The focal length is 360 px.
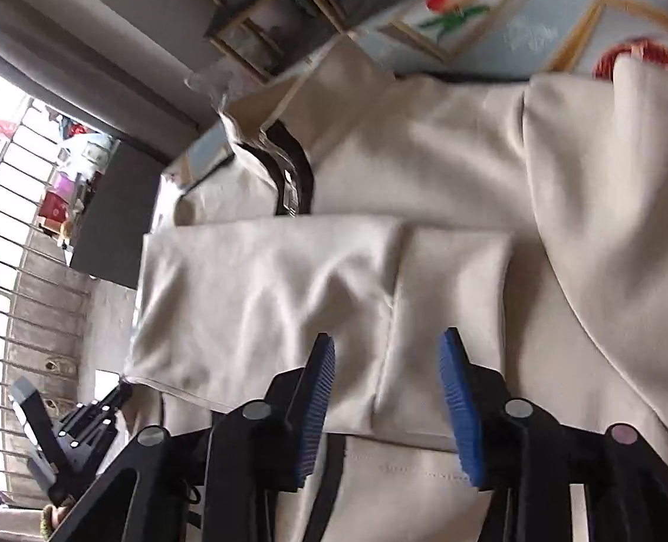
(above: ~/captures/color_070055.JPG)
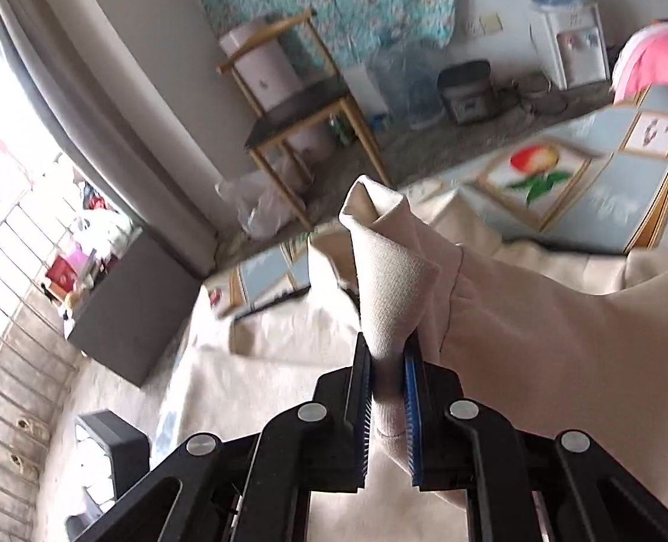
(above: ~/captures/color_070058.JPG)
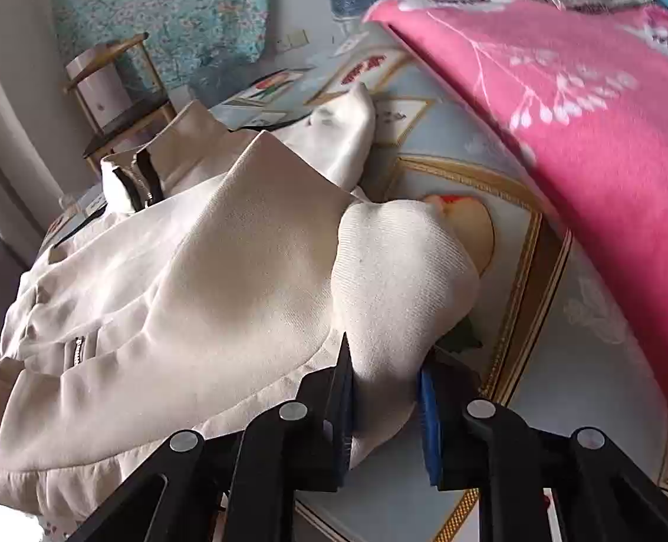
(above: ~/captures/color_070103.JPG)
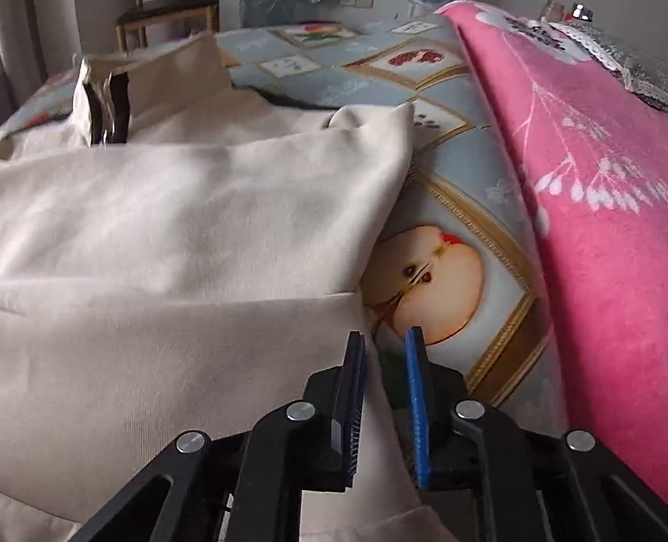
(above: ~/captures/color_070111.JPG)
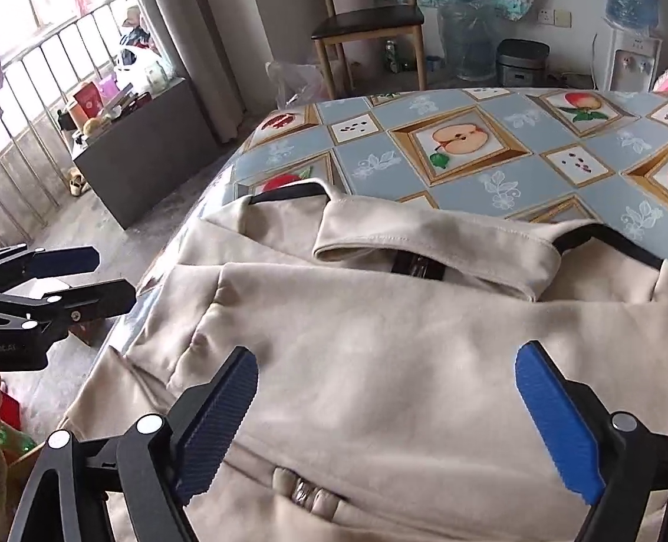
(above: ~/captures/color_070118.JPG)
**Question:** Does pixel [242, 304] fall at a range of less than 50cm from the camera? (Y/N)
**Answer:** Y

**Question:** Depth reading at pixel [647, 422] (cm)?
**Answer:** 14.5cm

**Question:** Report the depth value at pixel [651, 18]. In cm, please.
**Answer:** 80.6cm

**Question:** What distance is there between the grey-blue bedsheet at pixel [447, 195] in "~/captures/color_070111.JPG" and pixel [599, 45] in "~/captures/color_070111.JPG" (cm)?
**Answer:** 61.8cm

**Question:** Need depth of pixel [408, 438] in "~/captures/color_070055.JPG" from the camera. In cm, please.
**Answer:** 17.4cm

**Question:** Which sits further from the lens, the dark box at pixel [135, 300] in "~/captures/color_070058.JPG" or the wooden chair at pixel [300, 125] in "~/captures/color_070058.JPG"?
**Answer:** the dark box

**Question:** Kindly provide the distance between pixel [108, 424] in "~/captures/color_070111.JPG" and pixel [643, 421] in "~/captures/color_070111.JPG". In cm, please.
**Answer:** 23.6cm

